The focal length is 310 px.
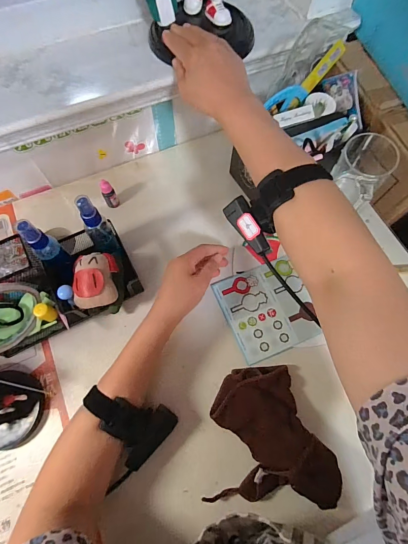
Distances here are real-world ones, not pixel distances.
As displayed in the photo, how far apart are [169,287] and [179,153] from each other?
11.21 inches

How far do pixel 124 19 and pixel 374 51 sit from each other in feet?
1.207

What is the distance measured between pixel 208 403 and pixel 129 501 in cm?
13.9

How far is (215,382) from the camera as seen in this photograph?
0.414 m

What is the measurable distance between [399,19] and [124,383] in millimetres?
577

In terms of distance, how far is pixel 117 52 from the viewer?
418mm

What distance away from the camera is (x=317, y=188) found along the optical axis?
11.05 inches

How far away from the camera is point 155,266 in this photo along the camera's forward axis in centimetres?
47.1

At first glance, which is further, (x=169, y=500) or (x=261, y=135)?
(x=169, y=500)

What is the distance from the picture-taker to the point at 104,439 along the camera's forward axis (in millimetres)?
315

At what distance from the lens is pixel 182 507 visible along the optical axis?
1.150ft

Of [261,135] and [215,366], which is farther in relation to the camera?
[215,366]

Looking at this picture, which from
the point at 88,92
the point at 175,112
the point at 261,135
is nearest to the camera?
the point at 261,135

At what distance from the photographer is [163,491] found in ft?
1.175

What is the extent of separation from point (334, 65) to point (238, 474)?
1.876 feet

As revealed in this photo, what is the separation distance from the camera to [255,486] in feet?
1.143

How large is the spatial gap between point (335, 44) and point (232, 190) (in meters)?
0.239

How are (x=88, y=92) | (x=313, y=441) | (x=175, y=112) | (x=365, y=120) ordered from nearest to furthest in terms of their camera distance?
(x=313, y=441) < (x=88, y=92) < (x=365, y=120) < (x=175, y=112)

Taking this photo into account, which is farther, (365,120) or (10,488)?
(365,120)

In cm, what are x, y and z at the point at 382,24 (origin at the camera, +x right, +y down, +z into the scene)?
(24.9, -34.6, 42.7)

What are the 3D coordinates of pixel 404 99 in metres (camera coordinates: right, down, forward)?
(0.289, -0.249, 0.440)

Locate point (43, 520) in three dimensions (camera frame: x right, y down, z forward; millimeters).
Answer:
(-146, 226, 277)

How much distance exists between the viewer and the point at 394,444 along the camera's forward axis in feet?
0.638
